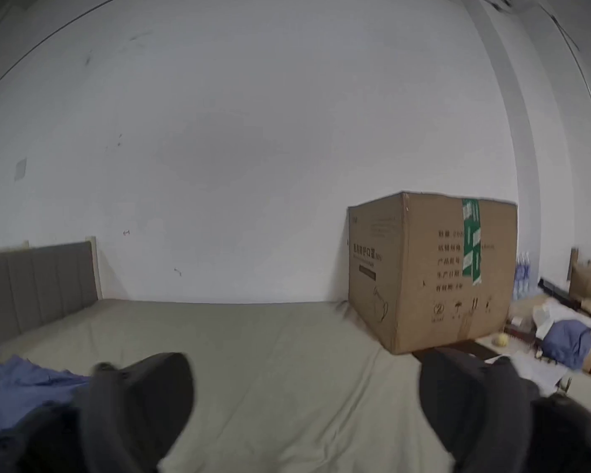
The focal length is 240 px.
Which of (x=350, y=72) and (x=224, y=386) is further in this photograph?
(x=350, y=72)

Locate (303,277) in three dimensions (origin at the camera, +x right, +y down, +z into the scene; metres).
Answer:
(0.040, 0.217, 1.250)

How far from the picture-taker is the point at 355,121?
123.2 cm

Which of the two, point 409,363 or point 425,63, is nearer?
point 409,363

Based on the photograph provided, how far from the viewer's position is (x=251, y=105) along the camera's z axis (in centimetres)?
120.2

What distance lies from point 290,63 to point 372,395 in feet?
5.304

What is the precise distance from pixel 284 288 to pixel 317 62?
135.0cm

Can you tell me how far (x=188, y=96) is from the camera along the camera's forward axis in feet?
3.862

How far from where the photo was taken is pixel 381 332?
0.756 m

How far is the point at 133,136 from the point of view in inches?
45.85

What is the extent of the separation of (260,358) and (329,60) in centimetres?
159.1

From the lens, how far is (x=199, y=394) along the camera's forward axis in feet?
1.507

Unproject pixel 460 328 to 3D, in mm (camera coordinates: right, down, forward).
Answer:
(565, 309, 646)

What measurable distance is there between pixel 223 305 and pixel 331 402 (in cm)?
85.7

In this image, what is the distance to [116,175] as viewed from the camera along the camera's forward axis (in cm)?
116.6

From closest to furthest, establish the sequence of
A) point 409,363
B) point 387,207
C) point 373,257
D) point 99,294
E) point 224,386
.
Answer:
point 224,386
point 409,363
point 387,207
point 373,257
point 99,294

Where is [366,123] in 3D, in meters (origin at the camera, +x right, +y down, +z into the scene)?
(0.402, -0.654, 1.234)

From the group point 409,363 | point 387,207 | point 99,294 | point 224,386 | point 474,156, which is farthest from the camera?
point 474,156

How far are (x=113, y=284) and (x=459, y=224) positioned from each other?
5.783 ft

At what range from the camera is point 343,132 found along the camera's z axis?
1.232m

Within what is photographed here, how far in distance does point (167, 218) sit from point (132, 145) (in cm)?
53.6

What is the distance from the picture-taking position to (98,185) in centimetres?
115.8

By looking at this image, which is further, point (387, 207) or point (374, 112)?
point (374, 112)
